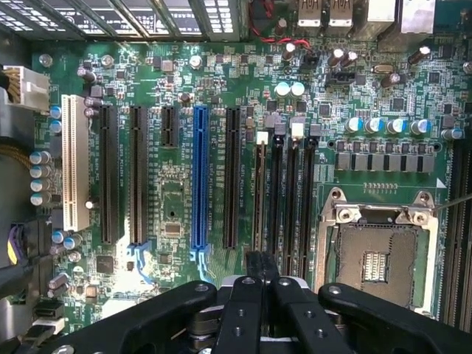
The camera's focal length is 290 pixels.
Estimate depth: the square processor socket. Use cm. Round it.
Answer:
around 19 centimetres
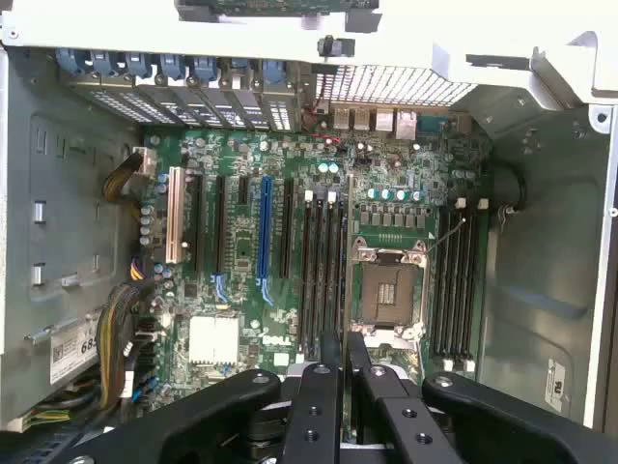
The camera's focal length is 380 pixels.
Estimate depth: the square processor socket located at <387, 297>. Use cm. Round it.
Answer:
around 35 centimetres
